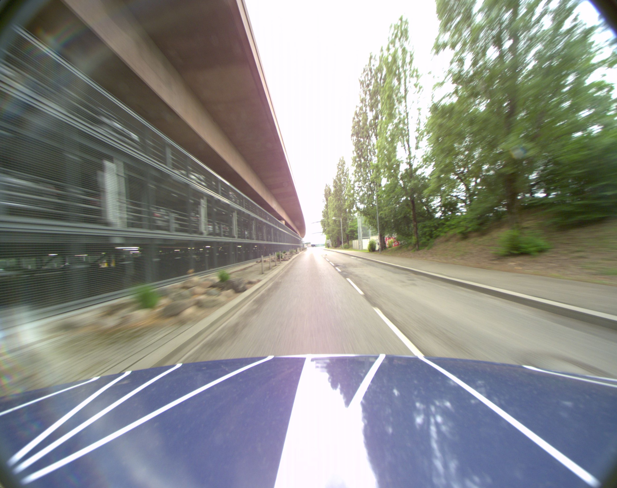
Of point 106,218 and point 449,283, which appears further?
point 449,283

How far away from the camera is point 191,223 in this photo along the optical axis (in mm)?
10118

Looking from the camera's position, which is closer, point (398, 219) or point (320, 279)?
point (320, 279)

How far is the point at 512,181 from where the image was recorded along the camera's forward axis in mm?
10462

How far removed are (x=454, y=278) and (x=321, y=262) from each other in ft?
39.6

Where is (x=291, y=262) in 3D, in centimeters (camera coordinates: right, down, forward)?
(-151, 141, 1847)

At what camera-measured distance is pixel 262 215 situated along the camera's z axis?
81.4ft

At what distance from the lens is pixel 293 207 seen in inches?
1987

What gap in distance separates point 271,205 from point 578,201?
1215 inches

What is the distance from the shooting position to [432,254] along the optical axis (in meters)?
18.2

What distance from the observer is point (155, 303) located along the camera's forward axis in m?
4.98

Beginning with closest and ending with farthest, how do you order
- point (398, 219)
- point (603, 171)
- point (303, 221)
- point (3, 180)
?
point (3, 180) < point (603, 171) < point (398, 219) < point (303, 221)

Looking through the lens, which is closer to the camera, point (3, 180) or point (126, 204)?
point (3, 180)

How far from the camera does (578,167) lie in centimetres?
994

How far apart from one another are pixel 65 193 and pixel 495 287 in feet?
39.2

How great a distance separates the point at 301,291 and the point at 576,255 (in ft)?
36.1

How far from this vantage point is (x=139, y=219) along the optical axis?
7327 mm

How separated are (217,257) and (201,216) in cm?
270

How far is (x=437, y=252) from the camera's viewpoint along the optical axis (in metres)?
18.1

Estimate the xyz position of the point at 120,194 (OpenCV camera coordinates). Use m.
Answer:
(-5.70, -1.56, 6.52)

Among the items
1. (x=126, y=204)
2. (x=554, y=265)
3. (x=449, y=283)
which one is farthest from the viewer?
(x=554, y=265)

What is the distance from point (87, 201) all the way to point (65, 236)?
102 cm

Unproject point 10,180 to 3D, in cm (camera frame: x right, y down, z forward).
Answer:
(-584, -127, 423)
